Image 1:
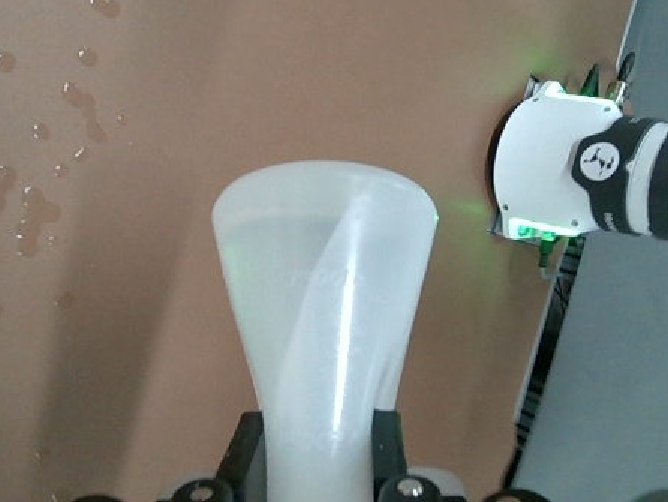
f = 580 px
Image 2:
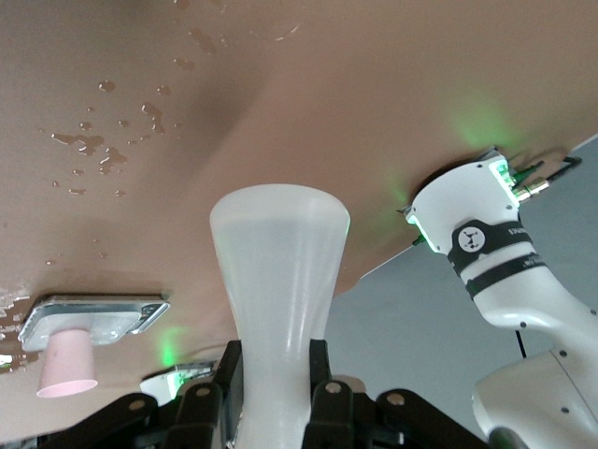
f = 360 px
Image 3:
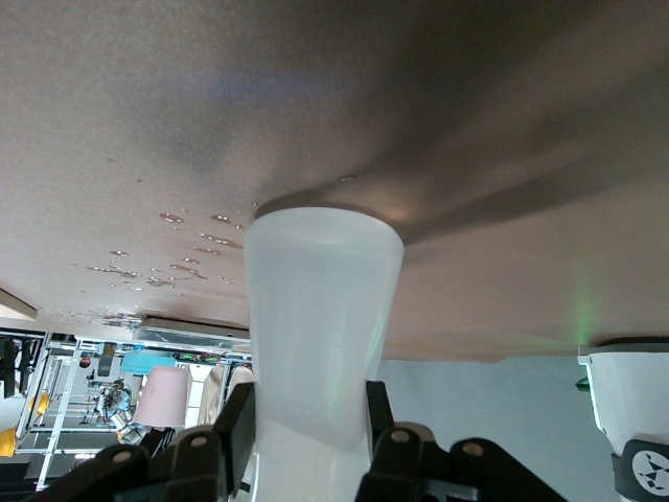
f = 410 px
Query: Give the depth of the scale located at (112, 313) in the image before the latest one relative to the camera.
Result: 57.1 centimetres
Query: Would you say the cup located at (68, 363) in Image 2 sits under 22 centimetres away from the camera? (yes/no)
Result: no
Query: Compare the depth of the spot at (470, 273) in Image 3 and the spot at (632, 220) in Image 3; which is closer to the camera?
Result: the spot at (632, 220) in Image 3
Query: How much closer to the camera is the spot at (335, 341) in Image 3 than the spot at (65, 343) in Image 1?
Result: 23.0 centimetres
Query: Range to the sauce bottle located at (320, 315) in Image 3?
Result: 13.9 centimetres
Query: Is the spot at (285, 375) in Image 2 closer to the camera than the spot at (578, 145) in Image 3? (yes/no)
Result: no
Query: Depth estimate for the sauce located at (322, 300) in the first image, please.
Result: 15.5 centimetres
